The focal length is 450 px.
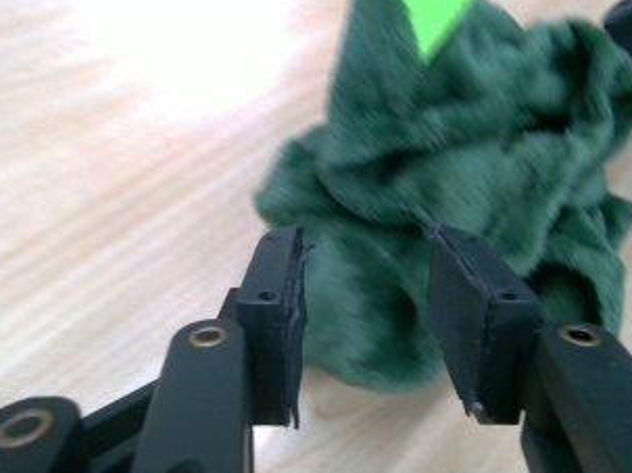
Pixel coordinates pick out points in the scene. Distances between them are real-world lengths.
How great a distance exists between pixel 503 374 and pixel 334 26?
0.260 meters

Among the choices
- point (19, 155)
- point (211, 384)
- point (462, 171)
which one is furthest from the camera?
point (19, 155)

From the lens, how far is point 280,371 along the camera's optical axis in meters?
0.078

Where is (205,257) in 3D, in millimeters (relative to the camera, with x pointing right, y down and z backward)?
(-47, 9, -194)

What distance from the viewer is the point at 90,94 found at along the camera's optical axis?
0.782 feet

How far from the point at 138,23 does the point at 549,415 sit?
291 millimetres

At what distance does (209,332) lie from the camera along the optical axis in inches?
2.91

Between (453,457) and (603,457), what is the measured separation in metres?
0.130

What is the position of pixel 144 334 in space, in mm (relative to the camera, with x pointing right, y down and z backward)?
(-66, 38, -176)

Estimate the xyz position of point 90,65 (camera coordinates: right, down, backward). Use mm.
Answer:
(-124, -94, -250)

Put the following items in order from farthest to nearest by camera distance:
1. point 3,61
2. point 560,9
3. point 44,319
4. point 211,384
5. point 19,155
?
point 560,9, point 3,61, point 19,155, point 44,319, point 211,384

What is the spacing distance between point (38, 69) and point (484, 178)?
0.239m

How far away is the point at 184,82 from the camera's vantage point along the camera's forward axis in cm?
24.8

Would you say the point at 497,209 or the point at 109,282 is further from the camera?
the point at 109,282

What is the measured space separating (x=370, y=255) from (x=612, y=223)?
0.113m

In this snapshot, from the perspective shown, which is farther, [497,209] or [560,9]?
[560,9]

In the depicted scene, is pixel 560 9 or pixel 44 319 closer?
pixel 44 319

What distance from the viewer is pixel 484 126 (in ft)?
0.491

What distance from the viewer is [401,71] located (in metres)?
0.142

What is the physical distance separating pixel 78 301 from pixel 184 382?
0.462ft

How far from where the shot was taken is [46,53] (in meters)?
0.252

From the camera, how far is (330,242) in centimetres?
16.1

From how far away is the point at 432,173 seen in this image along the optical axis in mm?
149
